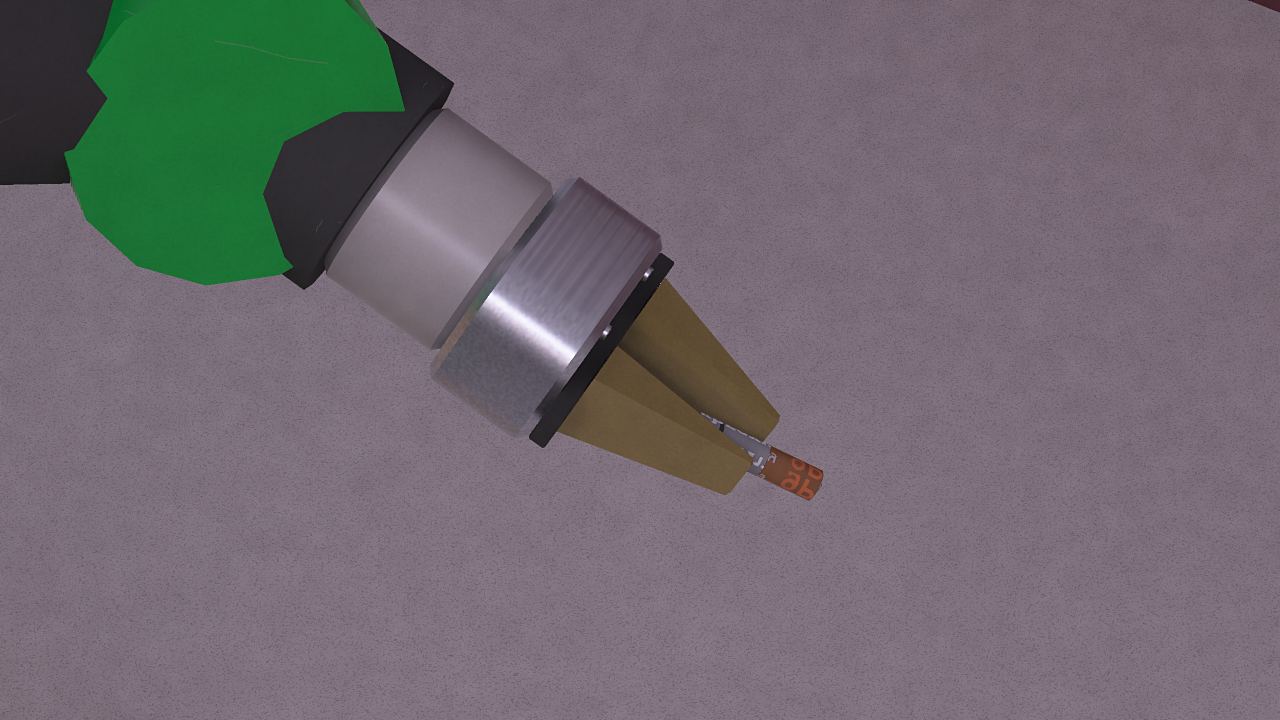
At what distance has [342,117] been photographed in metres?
1.089

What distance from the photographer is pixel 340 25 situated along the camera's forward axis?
1.075 meters

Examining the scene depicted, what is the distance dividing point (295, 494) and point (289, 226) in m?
1.556

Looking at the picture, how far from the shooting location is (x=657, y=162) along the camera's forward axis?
311.4 centimetres

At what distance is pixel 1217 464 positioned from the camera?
8.915 ft

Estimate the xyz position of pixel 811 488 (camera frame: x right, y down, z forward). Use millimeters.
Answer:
(53, 40, 1129)

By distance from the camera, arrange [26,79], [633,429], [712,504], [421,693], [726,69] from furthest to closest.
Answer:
1. [726,69]
2. [712,504]
3. [421,693]
4. [633,429]
5. [26,79]

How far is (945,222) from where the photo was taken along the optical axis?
9.960ft

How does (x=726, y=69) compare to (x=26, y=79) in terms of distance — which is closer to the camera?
(x=26, y=79)

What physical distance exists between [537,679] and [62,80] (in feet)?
4.707

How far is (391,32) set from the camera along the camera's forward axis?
3.320 meters

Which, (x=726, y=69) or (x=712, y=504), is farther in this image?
(x=726, y=69)

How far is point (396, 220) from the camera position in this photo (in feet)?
3.596

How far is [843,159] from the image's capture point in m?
3.130

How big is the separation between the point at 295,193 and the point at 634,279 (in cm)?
10.7

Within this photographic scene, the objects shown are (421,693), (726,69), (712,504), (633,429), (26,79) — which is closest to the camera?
(26,79)

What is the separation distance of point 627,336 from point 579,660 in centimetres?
135.2

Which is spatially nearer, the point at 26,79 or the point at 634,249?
the point at 26,79

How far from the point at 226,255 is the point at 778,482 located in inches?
7.24

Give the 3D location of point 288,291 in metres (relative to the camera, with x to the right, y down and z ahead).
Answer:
(-0.280, -0.055, 2.899)

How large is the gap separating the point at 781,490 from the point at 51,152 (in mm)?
1635

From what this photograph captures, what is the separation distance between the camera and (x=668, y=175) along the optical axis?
3.093 meters

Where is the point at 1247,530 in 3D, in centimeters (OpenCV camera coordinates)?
(44.0, 12.4, 264.0)
